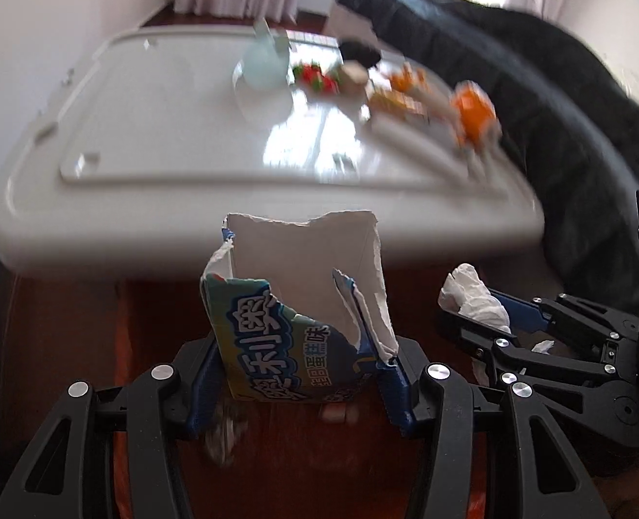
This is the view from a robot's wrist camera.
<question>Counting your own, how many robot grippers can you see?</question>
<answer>Two grippers</answer>
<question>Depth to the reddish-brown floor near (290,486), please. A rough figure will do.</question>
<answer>approx. 34 centimeters</answer>
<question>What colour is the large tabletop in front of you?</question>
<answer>The tabletop is white.</answer>
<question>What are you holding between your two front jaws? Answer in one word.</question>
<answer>Box</answer>
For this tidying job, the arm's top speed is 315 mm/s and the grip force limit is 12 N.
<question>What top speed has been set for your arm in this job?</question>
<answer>The arm's top speed is set to 315 mm/s.</answer>
